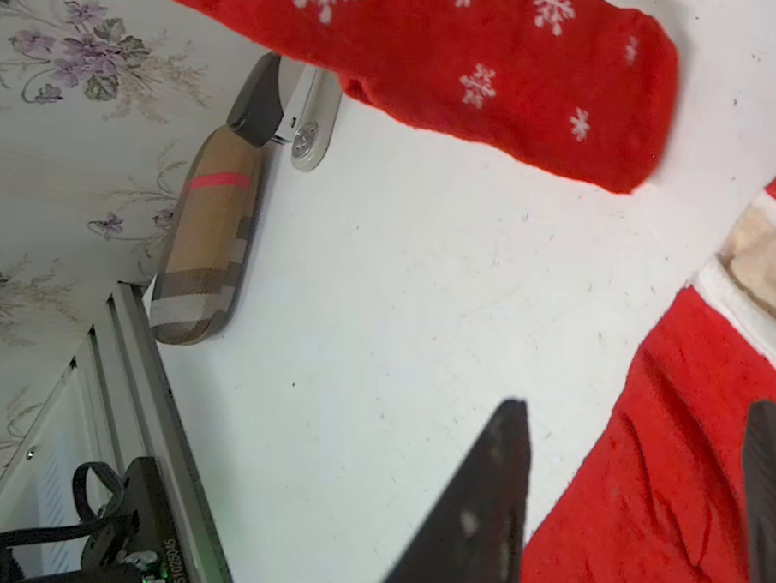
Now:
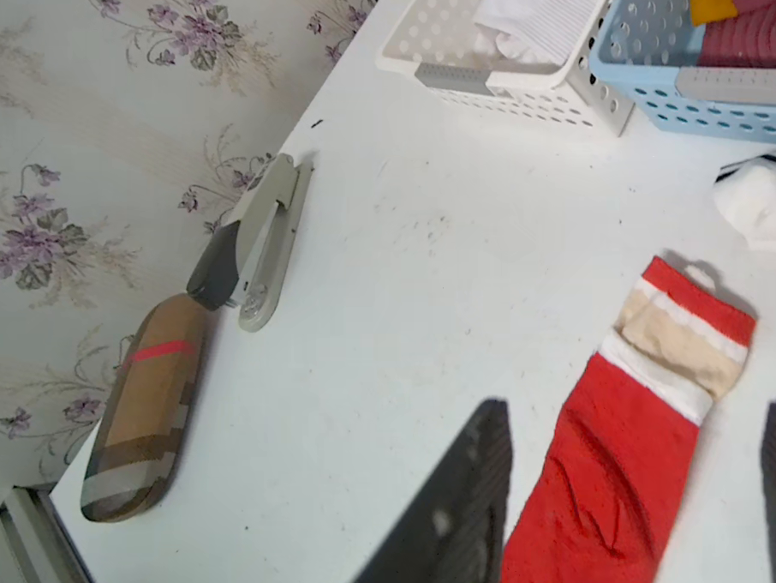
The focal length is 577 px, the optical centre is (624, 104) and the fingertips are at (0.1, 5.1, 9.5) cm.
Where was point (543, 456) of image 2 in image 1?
[609, 409]
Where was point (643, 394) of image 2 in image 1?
[757, 364]
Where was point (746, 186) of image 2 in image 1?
out of view
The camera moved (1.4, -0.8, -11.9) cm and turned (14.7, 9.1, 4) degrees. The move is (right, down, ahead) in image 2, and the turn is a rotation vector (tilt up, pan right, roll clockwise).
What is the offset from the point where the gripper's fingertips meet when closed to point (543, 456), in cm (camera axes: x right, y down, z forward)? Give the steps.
Match in image 1: (609, 409)
Lens distortion: small
Corrected for the turn = (609, 409) rotated by (-14.7, -9.1, -4) degrees = (535, 645)
Parallax in y = 645 - 456 = 189 px
Pixels from centre = 645 - 104 = 541 px
Depth = (focal length * move down - pixels from centre * move ahead) / parallax = (577 * (-0.8) - 541 * (-11.9)) / 189 = (-461.6 - (-6437.9)) / 189 = 5976.3 / 189 = 31.6 cm
Right of the camera: about -4.5 cm
Down from the camera: about 18.0 cm
From the fingertips = (right, down, depth) - fingertips = (-4.5, 18.0, 31.6) - (0.1, 5.1, 9.5) = (-4.6, 12.9, 22.1) cm
If I closed now, would that point be between the fingertips? no
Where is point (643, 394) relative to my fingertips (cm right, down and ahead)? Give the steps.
Match in image 1: (757, 364)
Lens distortion: small
Corrected for the turn = (757, 364) rotated by (-14.7, -9.1, -4) degrees = (702, 550)
Parallax in y = 550 - 394 = 156 px
Pixels from centre = 550 - 104 = 446 px
Depth = (focal length * move down - pixels from centre * move ahead) / parallax = (577 * (-0.8) - 446 * (-11.9)) / 156 = (-461.6 - (-5307.4)) / 156 = 4845.8 / 156 = 31.1 cm
Right of the camera: about 1.0 cm
Down from the camera: about 14.6 cm
From the fingertips = (right, down, depth) - fingertips = (1.0, 14.6, 31.1) - (0.1, 5.1, 9.5) = (0.9, 9.5, 21.6) cm
If I closed now, would that point be between the fingertips? no
